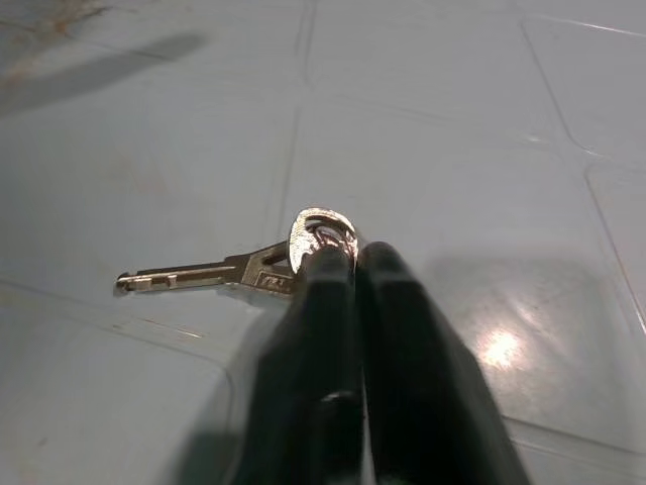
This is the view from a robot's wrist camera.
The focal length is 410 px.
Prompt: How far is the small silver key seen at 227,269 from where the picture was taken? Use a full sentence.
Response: In this image, the depth of the small silver key seen at 227,269 is roughly 0.110 metres.

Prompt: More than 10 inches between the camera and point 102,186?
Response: No.

